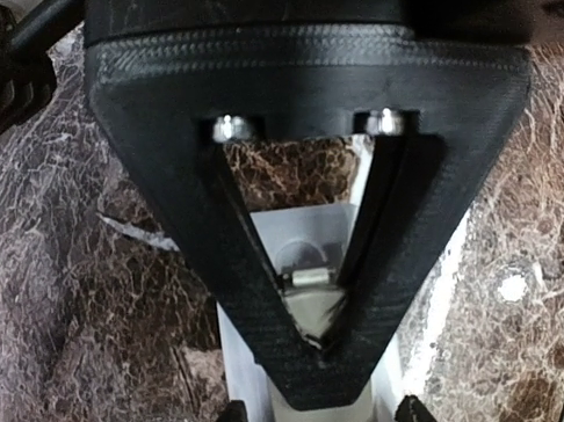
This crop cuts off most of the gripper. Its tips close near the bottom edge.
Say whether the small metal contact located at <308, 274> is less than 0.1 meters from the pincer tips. Yes
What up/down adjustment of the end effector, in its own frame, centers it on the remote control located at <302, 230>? Up: 0.033 meters
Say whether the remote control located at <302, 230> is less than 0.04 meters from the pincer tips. No
